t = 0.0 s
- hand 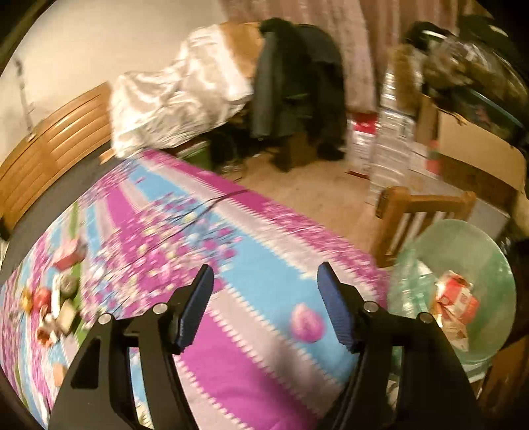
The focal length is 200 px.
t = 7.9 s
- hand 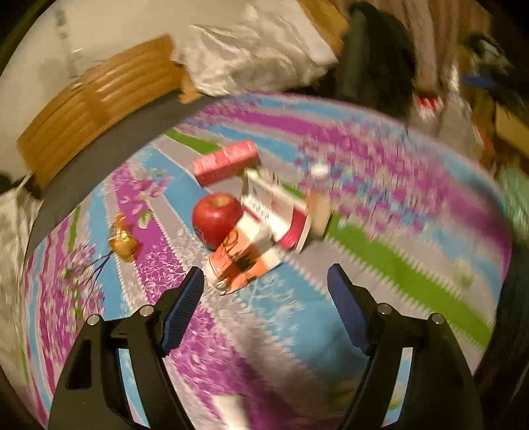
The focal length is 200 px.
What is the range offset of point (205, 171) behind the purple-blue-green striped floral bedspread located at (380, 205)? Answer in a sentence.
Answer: The depth gap between the purple-blue-green striped floral bedspread located at (380, 205) and the farther point (205, 171) is 9.4 cm.
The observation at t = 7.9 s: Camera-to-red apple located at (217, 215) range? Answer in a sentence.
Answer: The camera is separated from the red apple located at (217, 215) by 25.6 cm.
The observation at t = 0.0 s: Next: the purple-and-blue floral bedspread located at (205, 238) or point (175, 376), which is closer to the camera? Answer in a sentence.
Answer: In the depth comparison of the purple-and-blue floral bedspread located at (205, 238) and point (175, 376), the closer one is point (175, 376).
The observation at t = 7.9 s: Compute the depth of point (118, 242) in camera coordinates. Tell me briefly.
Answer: Point (118, 242) lies at roughly 28.4 cm from the camera.
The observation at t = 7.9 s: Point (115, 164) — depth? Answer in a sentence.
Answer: From where the picture was taken, point (115, 164) is about 59.4 cm away.
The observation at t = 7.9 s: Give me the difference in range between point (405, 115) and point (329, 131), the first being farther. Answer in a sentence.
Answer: Measured from the camera, point (405, 115) sits behind point (329, 131) by 68.2 cm.
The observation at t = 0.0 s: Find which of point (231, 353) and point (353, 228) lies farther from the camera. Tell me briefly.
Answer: For point (231, 353) versus point (353, 228), the deeper object is point (353, 228).
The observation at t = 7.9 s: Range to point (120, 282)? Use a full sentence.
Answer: The distance from the camera to point (120, 282) comes out to 26.5 cm.
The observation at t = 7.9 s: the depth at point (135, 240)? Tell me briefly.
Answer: The scene depth at point (135, 240) is 31.2 cm.
